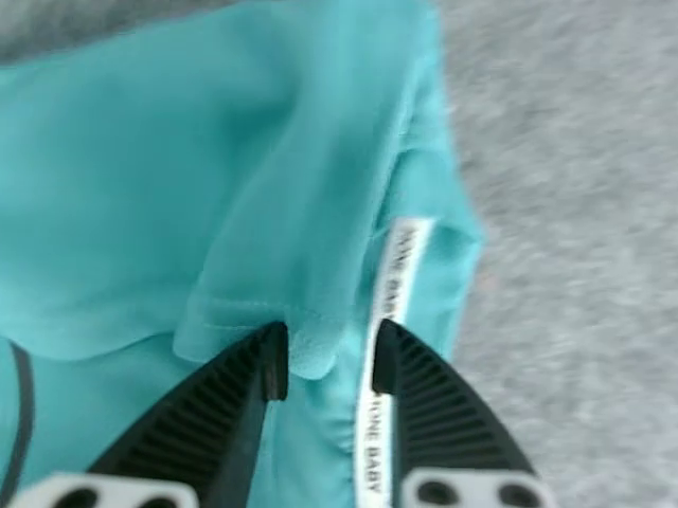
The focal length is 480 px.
- the white sewn-in label at (393, 275) distance from viewpoint: 12.7 centimeters
- spatial distance the white sewn-in label at (393, 275) to the spot at (271, 157): 4.5 centimeters
- depth to the spot at (128, 298): 13.1 centimeters
- the spot at (431, 161) distance from lens: 12.7 centimeters
- distance from camera to the spot at (112, 97): 12.5 centimeters
- 3D distance between the spot at (112, 97) and the spot at (605, 407): 16.0 centimeters
- dist the spot at (545, 201) to the spot at (128, 298): 11.7 centimeters
